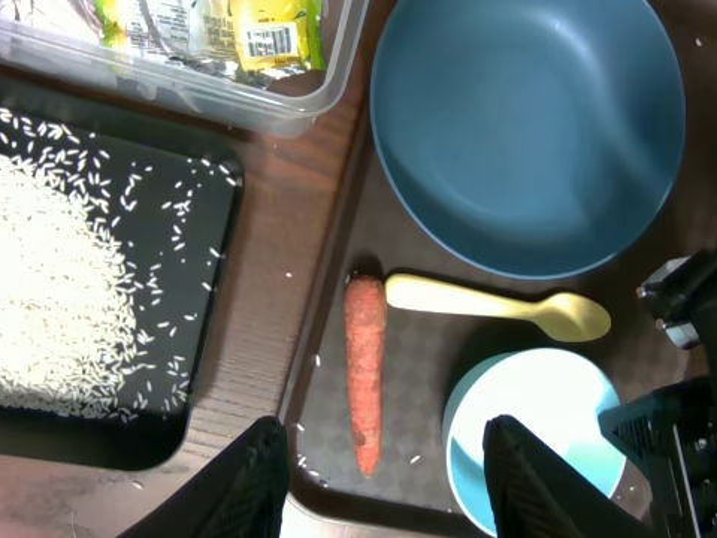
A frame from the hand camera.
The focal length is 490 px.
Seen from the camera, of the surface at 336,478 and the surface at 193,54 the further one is the surface at 336,478.
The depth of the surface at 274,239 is 31 cm.
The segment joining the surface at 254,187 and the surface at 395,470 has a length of 21 cm.
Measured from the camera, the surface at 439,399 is 32 cm away.
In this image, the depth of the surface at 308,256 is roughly 31 cm.
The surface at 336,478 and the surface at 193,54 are 27 cm apart.
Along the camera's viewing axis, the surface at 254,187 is 31 cm out.
